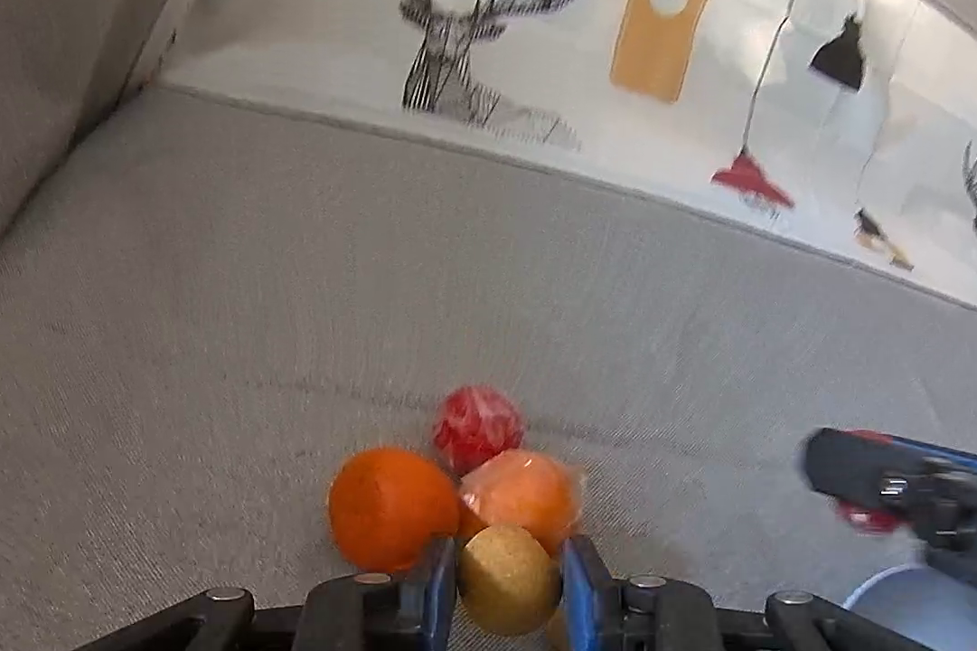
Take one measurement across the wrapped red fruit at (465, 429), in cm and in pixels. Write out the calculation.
Physical size ≈ 3.1 cm
Edges: (433, 447), (513, 405)
Apparent size = √((513 - 433)² + (447 - 405)²) = 90 px
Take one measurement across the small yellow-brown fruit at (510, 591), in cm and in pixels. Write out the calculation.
Physical size ≈ 2.5 cm
Edges: (510, 523), (510, 636)
Apparent size = 636 - 523 = 113 px
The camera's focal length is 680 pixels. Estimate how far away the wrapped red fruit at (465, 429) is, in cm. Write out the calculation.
Depth = focal length × physical size / apparent size = 680 × 3.1 / 90 = 23.4 cm
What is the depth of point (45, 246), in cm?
21.6
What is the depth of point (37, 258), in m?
0.210
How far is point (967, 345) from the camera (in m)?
0.458
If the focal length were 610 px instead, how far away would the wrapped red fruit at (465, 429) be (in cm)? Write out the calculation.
Depth = focal length × physical size / apparent size = 610 × 3.1 / 90 = 21.0 cm
